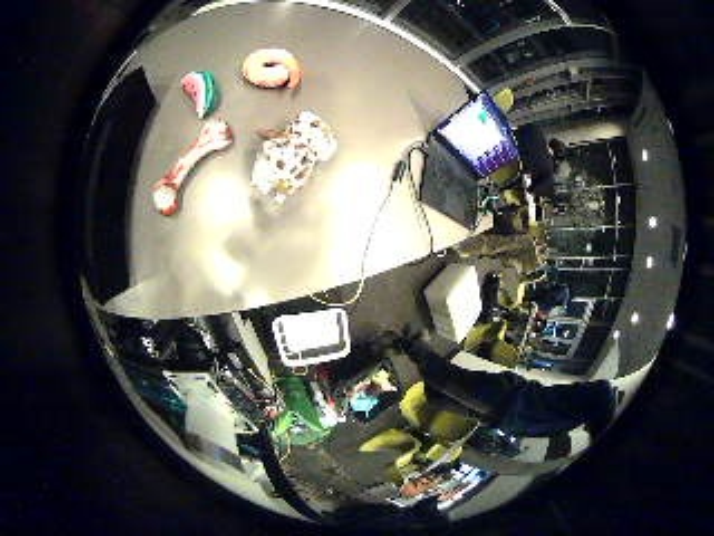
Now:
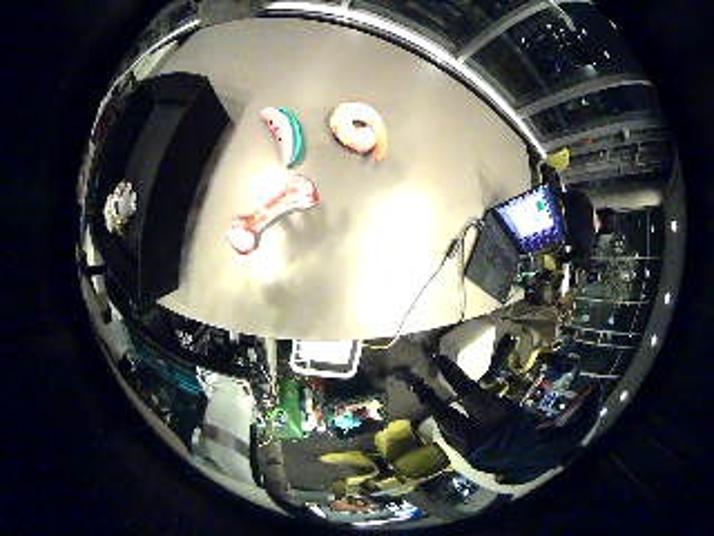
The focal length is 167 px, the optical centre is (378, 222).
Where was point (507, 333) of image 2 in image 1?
[488, 273]
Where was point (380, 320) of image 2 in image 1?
[337, 265]
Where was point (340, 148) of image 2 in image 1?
[254, 90]
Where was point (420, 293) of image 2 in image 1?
[374, 223]
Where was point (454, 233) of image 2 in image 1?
[396, 157]
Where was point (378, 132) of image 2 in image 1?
[290, 67]
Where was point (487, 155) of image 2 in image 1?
[418, 85]
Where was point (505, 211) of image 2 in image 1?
[448, 130]
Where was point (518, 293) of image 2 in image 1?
[486, 219]
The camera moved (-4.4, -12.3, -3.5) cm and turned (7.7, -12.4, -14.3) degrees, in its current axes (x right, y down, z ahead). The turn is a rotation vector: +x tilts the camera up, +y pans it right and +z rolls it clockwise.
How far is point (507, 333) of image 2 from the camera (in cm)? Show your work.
Match in image 1: (488, 273)
Lens distortion: too large to triangulate
Depth: about 170.3 cm
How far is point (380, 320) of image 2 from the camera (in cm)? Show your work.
Match in image 1: (337, 265)
Lens distortion: too large to triangulate
Depth: about 36.5 cm
